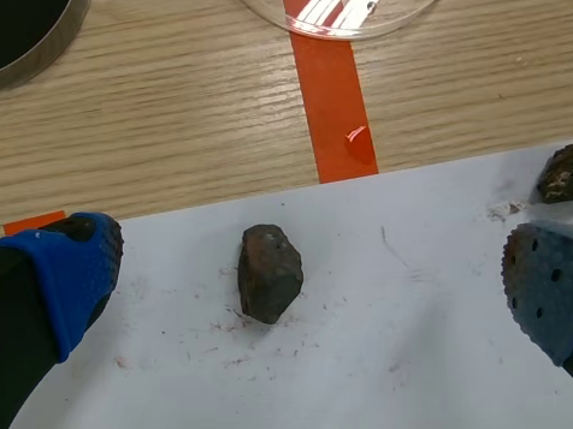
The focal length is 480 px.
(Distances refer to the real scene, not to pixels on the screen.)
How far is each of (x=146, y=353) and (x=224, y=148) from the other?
6.9 cm

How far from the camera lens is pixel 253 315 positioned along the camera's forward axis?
13.7 cm

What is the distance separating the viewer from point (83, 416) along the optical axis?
13.8 centimetres

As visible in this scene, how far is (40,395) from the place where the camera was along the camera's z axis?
0.447 ft

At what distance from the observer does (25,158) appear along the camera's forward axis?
0.144 m

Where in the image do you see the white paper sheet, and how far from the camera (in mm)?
(350, 425), 147 mm

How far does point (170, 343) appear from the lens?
143 millimetres

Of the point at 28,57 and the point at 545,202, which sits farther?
the point at 545,202

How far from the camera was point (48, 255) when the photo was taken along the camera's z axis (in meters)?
0.082

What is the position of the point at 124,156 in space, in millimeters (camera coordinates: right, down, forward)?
(-51, -18, 148)

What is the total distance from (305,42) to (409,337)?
102 millimetres

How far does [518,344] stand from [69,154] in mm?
157

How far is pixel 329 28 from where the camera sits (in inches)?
6.34

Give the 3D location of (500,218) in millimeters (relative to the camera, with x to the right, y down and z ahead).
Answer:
(71, 1, 160)

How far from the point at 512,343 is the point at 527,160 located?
0.201ft

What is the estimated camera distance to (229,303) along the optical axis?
14.7cm

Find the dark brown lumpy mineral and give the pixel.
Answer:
[270,273]
